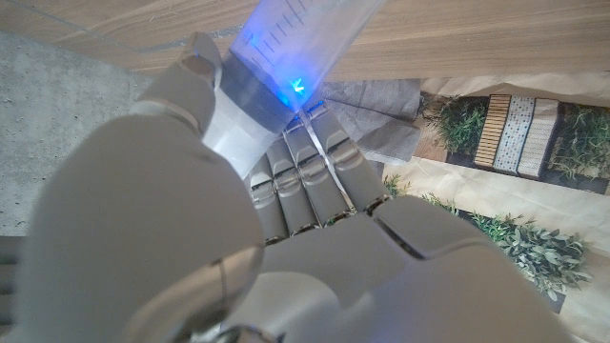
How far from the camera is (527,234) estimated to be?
366 millimetres

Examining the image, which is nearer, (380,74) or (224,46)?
(224,46)

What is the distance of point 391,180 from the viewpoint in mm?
454

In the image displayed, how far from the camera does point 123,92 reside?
0.665 meters

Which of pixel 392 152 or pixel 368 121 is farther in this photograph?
pixel 368 121

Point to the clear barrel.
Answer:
(300, 39)

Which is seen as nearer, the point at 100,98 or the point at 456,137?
the point at 456,137

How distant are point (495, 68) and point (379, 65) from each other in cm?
18.3

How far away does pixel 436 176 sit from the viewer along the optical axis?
16.35 inches

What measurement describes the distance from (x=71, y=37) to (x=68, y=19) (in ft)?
0.364

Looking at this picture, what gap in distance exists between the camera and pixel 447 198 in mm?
409

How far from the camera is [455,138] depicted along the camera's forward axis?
1.315ft

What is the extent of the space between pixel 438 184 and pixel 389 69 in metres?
0.226

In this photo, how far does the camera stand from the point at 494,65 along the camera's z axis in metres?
0.347

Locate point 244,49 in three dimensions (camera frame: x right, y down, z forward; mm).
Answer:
(-27, -56, 102)

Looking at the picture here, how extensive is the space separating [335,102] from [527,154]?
36.6 cm

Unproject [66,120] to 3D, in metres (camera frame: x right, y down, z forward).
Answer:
(-0.621, -0.136, 0.567)

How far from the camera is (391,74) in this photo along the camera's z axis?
43.9 cm
